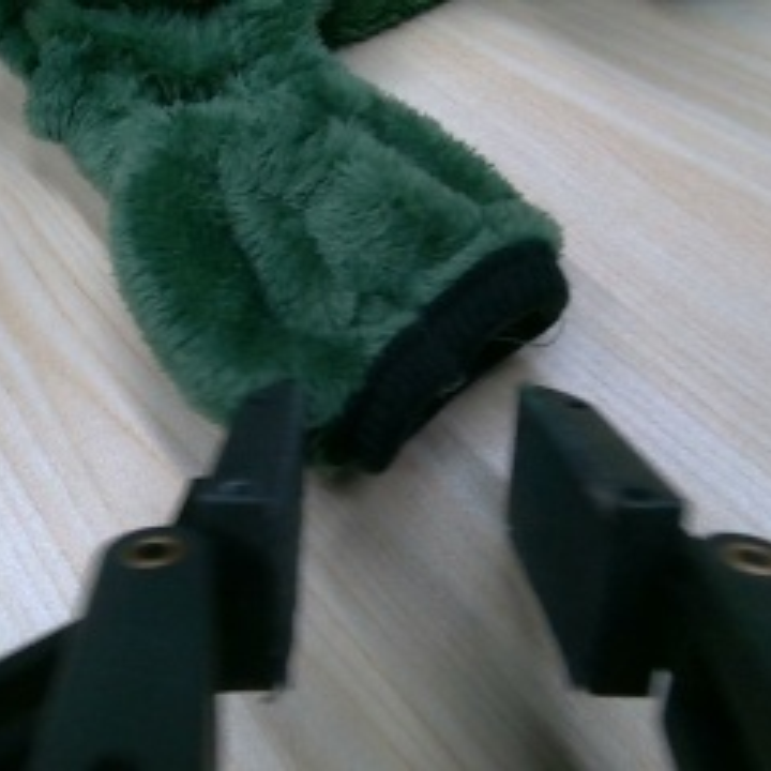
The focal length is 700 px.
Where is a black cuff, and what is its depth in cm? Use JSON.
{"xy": [454, 351], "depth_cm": 9.5}
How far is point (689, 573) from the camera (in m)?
0.07
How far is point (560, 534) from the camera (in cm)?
7.9
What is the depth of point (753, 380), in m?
0.12
